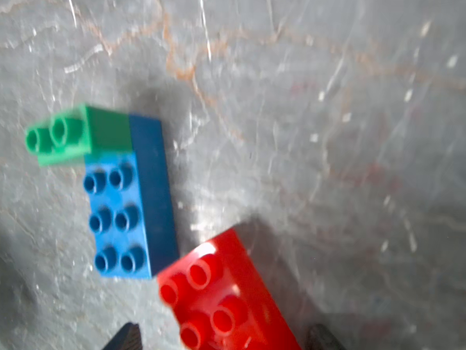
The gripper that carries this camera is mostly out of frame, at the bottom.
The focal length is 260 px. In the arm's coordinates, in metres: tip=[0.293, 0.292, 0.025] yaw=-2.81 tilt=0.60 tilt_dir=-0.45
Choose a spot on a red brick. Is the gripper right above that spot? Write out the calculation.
Red brick: pixel (232, 324)
Spot straight below the gripper: (229, 335)
Offset right in the picture ≈ 0.004 m
Offset up in the picture ≈ 0.009 m
Picture right, in the arm's axes = (cos(yaw), sin(yaw)) = (cos(-2.81), sin(-2.81)) = (-0.946, -0.326)
Picture up, in the arm's axes = (-sin(yaw), cos(yaw)) = (0.326, -0.946)
Move = offset right × picture right + offset up × picture up = 0.004 × (-0.946, -0.326) + 0.009 × (0.326, -0.946) = (-0.001, -0.010) m
New position = tip + move = (0.293, 0.292) + (-0.001, -0.010) = (0.292, 0.282) m
Distance to move = √((-0.001)² + (-0.010)²) = 0.010 m
Lined up (within 0.02 m)? 0.010 < 0.02, so yes
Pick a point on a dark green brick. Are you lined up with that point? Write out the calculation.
Dark green brick: pixel (72, 135)
Spot straight below the gripper: (229, 335)
Offset right in the picture ≈ -0.047 m
Offset up in the picture ≈ 0.066 m
Picture right, in the arm's axes = (cos(yaw), sin(yaw)) = (cos(-2.81), sin(-2.81)) = (-0.946, -0.326)
Picture up, in the arm's axes = (-sin(yaw), cos(yaw)) = (0.326, -0.946)
Move = offset right × picture right + offset up × picture up = -0.047 × (-0.946, -0.326) + 0.066 × (0.326, -0.946) = (0.066, -0.047) m
New position = tip + move = (0.293, 0.292) + (0.066, -0.047) = (0.359, 0.245) m
Distance to move = √(0.066² + (-0.047)²) = 0.081 m
Lined up (within 0.02 m)? 0.081 ≥ 0.02, so no
